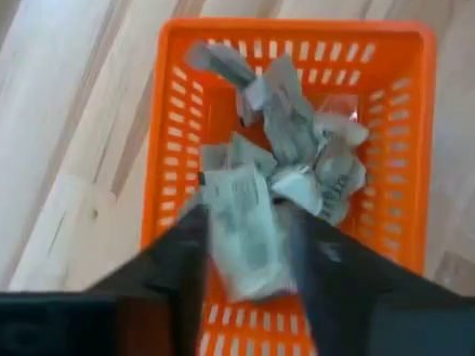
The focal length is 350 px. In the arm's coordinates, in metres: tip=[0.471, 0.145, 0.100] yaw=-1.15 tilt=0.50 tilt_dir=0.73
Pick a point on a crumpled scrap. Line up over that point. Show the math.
Crumpled scrap: at (242, 232)
Going straight down, the gripper lands at: (264, 220)
Offset right in the picture ≈ -0.010 m
Offset up in the picture ≈ -0.006 m
Picture right, in the arm's axes = (cos(yaw), sin(yaw)) = (cos(-1.15), sin(-1.15)) = (0.408, -0.913)
Picture up, in the arm's axes = (-sin(yaw), cos(yaw)) = (0.913, 0.408)
Move = offset right × picture right + offset up × picture up = -0.010 × (0.408, -0.913) + (-0.006) × (0.913, 0.408) = (-0.010, 0.007) m
New position = tip + move = (0.471, 0.145) + (-0.010, 0.007) = (0.461, 0.152) m
Distance to move = √((-0.010)² + 0.007²) = 0.012 m
Already lined up (within 0.02 m)? 0.012 < 0.02, so yes
